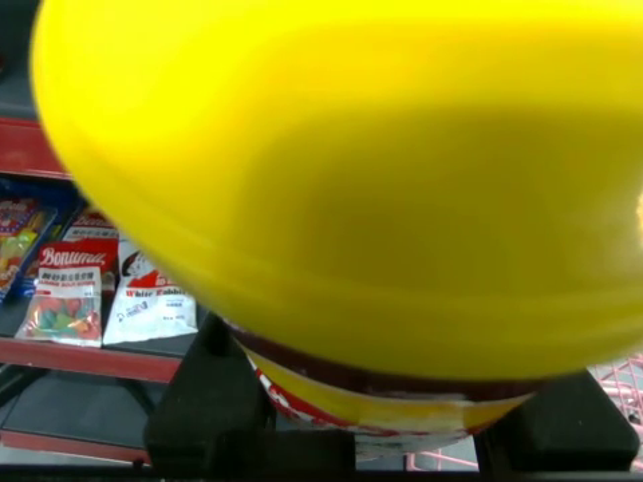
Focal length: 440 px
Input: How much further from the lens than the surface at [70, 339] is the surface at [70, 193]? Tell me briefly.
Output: 5.6 in.
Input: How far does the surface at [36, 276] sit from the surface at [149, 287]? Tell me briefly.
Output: About 7.7 in apart.
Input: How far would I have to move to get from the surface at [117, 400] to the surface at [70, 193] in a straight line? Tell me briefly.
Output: The distance is about 19.9 in.
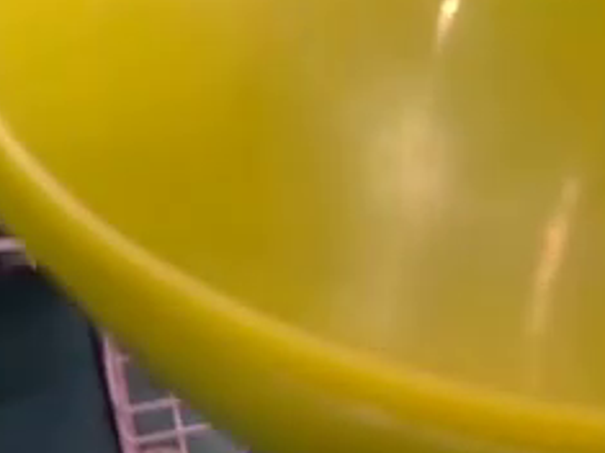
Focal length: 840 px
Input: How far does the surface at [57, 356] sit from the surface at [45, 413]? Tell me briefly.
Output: About 2.6 in apart.
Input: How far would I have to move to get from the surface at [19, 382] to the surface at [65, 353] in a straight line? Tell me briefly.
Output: The distance is about 2.2 in.
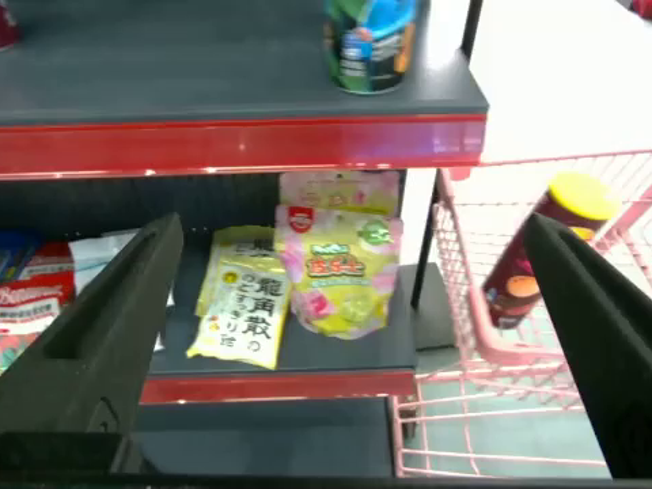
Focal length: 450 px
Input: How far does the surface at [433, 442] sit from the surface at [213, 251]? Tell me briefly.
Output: About 27.1 in apart.
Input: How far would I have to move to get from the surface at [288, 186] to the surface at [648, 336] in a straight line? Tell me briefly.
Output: The distance is about 22.6 in.
